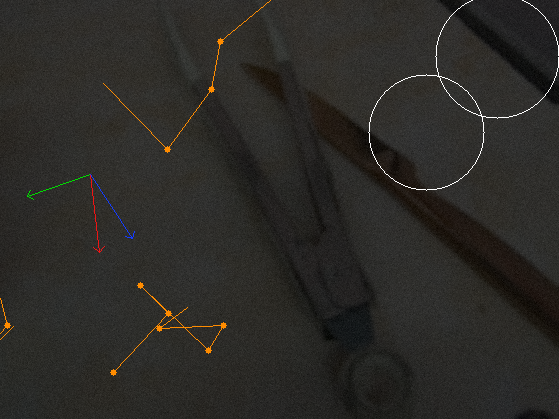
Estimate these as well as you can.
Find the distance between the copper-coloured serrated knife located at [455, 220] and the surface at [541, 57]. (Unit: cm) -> 22.9
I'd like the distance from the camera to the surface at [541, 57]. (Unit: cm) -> 42.0
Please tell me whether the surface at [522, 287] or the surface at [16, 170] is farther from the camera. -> surface at [16, 170]
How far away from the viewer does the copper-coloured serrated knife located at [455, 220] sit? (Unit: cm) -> 25.3
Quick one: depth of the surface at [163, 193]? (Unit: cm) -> 26.6
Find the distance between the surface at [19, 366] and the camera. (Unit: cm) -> 21.0
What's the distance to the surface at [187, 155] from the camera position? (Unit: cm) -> 28.2
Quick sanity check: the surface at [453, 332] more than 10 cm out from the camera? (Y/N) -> Y.
